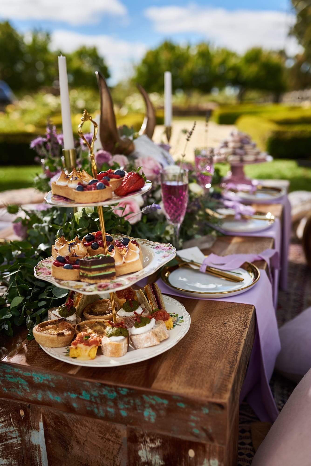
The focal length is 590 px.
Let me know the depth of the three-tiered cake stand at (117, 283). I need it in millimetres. That's 852 millimetres.
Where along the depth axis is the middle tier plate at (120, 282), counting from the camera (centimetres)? The depth is 85.6 centimetres.
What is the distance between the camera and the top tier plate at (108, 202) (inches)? The camera is 33.2 inches from the top tier plate at (108, 202).
